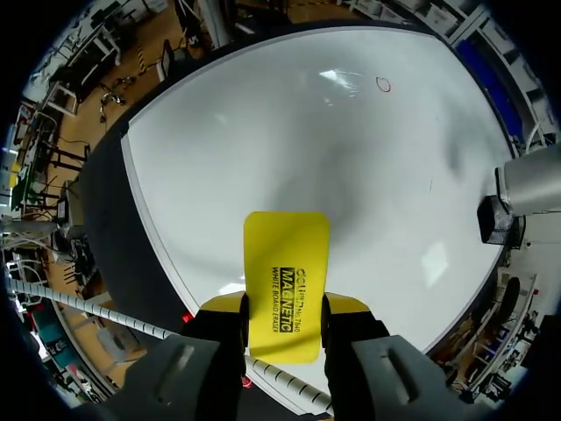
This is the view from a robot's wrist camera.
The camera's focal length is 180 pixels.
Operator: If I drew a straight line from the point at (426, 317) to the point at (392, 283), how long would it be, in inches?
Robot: 4.4 in
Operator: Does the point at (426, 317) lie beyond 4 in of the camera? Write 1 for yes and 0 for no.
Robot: 1
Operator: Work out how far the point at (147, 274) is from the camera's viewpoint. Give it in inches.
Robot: 7.1 in
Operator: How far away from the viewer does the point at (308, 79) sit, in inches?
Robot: 7.5 in
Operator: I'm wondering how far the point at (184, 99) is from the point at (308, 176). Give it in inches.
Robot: 7.9 in
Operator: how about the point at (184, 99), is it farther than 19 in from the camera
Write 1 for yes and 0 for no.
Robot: 0
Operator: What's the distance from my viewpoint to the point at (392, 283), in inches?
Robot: 7.3 in
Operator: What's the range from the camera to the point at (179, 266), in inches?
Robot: 7.2 in
